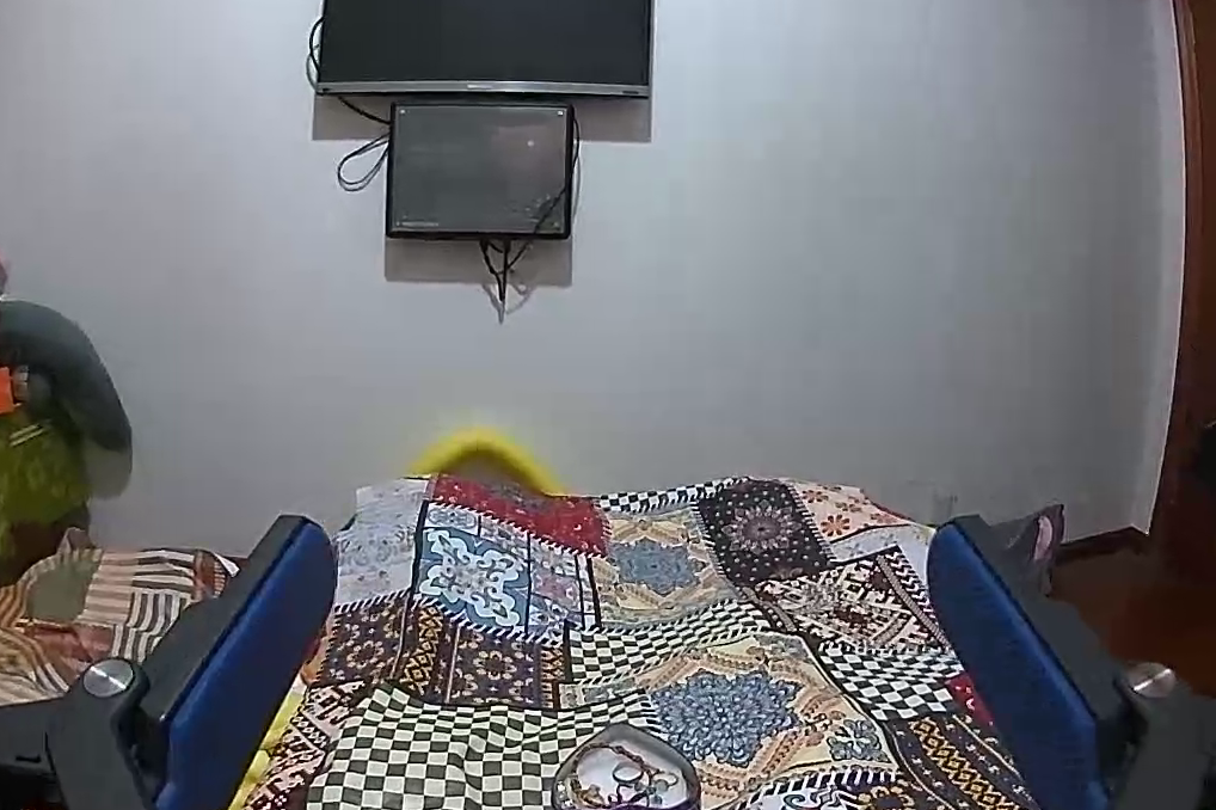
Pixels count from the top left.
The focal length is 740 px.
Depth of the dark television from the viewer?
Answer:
~1.468 metres
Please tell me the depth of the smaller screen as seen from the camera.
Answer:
~1.507 metres
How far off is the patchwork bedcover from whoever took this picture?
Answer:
~0.692 metres
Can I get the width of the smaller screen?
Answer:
~0.404 metres
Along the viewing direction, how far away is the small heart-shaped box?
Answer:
~0.436 metres
